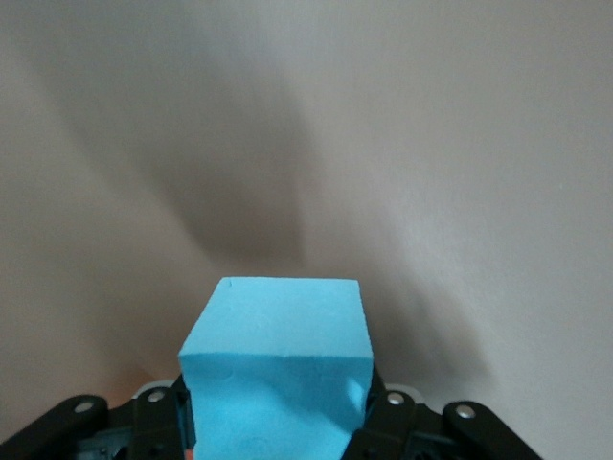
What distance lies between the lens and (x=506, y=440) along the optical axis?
95mm

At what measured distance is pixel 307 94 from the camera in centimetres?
22.6

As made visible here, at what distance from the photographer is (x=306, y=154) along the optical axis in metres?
0.237

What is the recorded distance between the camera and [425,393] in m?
0.293

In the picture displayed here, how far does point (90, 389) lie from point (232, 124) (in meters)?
0.242

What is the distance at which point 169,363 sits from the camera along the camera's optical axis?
0.288 m

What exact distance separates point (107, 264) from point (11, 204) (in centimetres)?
7.3

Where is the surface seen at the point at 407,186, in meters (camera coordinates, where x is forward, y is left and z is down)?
(0.243, -0.064, -0.031)

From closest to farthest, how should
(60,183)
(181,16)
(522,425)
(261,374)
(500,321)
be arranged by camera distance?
1. (261,374)
2. (181,16)
3. (60,183)
4. (500,321)
5. (522,425)

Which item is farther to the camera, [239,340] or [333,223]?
[333,223]

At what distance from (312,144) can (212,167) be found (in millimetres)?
67

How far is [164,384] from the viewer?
122mm

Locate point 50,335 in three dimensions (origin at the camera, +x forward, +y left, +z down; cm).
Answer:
(28.2, 19.9, 7.8)

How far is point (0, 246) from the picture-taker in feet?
0.851

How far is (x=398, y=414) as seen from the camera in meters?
0.107

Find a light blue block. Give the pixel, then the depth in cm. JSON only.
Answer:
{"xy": [279, 368], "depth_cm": 11.2}

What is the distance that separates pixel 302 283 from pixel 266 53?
0.144m
